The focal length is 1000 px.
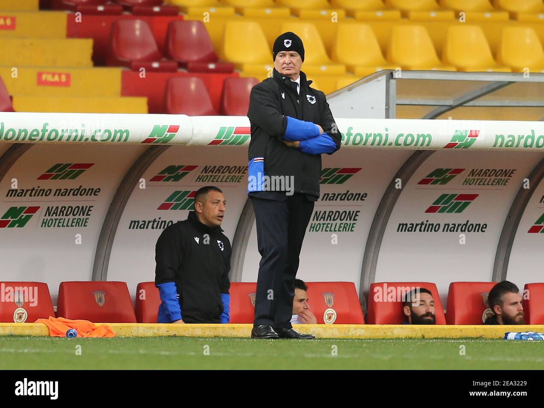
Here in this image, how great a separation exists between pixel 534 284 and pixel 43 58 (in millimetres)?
7080

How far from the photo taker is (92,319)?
7491mm

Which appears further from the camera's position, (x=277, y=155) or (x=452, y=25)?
(x=452, y=25)

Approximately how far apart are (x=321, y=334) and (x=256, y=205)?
152cm

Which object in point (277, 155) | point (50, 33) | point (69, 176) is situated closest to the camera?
point (277, 155)

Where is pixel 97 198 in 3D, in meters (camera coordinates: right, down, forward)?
(-1.34, -0.04, 7.69)

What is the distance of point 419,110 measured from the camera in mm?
7939

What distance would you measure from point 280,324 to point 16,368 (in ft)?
6.35

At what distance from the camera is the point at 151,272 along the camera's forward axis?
7917 millimetres

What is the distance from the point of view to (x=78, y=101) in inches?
468

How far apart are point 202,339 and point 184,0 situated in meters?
8.95

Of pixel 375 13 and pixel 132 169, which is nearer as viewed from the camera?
pixel 132 169

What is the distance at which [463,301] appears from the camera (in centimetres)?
832

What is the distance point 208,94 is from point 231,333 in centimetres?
627

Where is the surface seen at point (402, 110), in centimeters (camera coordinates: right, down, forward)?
(104, -74, 792)

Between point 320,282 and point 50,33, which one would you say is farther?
point 50,33

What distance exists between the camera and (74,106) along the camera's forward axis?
11833mm

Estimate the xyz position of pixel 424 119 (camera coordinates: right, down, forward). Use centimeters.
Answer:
(115, -64, 753)

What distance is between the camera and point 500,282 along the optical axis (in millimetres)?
8213

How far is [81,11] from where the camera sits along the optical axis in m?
13.2

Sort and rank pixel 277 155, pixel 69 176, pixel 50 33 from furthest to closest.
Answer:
pixel 50 33, pixel 69 176, pixel 277 155

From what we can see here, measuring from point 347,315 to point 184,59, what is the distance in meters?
6.05

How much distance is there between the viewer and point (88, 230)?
773 centimetres
